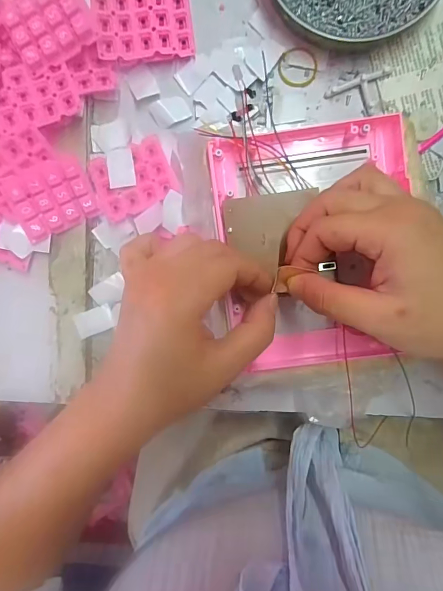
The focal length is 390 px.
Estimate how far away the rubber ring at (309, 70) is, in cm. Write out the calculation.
Edge pixels: (297, 46), (297, 88)
Real size ≈ 3.2 cm
Size in the image = 88 - 46 = 42 px
Depth = focal length * real size / size in the image = 390 * 3.2 / 42 = 29.7 cm
